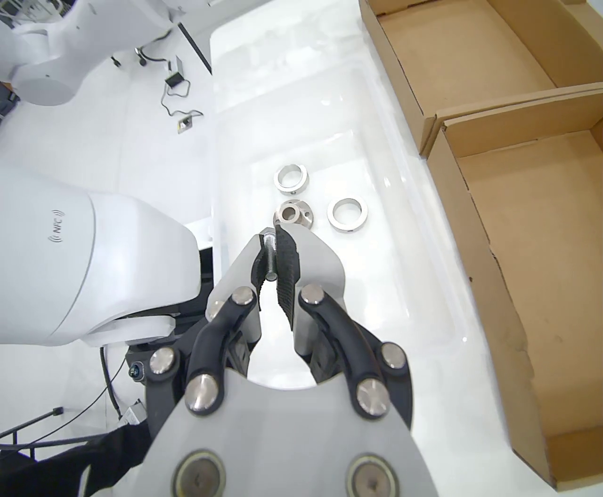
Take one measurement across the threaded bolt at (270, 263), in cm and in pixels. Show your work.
Physical span ≈ 2.7 cm
Opposite edges: (269, 232), (271, 281)
Apparent span = √((271 − 269)² + (281 − 232)²) = 49 px
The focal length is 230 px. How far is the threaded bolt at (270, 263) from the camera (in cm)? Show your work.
Depth = focal length × physical span / apparent span = 230 × 2.7 / 49 = 12.7 cm
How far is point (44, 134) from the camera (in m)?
2.19
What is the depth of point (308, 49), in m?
0.39
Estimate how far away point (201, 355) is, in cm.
6.7
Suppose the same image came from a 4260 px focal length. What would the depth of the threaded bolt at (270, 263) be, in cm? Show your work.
Depth = focal length × physical span / apparent span = 4260 × 2.7 / 49 = 234.7 cm
